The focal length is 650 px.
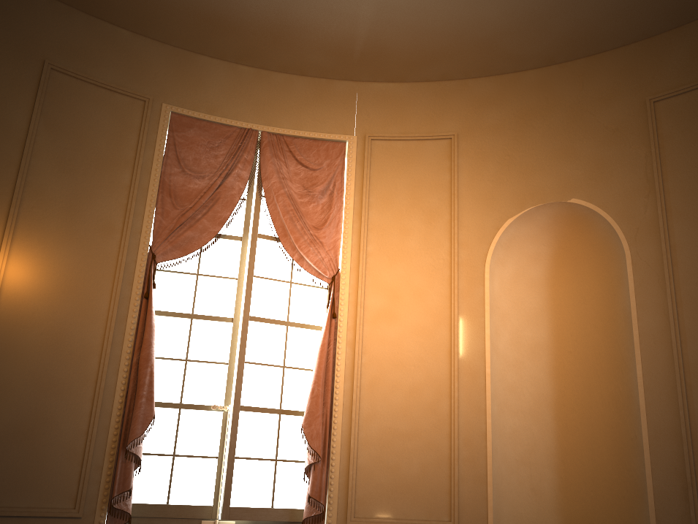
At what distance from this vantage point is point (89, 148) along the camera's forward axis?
4.41 m

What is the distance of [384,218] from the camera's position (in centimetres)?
476

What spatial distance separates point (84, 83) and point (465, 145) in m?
2.70

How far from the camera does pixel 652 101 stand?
4.32 meters

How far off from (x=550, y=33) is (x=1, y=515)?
14.9ft

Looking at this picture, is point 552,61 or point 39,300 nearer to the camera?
point 39,300

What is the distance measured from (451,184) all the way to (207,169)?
176cm

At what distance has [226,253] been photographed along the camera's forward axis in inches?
188

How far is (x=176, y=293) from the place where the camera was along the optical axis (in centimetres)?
460

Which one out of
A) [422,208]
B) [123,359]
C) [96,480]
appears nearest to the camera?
[96,480]

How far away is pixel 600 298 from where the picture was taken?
447 cm

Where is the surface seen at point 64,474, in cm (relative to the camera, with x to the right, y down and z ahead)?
(-164, 123, 378)

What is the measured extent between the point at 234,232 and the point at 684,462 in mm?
3317

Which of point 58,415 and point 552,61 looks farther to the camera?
point 552,61

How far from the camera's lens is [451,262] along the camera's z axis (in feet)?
15.0

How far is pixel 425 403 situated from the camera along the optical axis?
4.25 meters

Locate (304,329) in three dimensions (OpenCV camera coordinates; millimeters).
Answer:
(-319, 489, 4663)

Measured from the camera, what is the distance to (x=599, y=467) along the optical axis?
415cm

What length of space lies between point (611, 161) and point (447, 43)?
1.43 metres

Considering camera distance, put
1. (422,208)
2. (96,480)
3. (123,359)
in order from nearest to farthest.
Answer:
(96,480) → (123,359) → (422,208)

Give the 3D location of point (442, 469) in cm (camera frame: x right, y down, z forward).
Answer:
(60, 133, 408)

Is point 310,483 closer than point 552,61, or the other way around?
point 310,483

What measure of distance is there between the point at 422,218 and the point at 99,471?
269cm
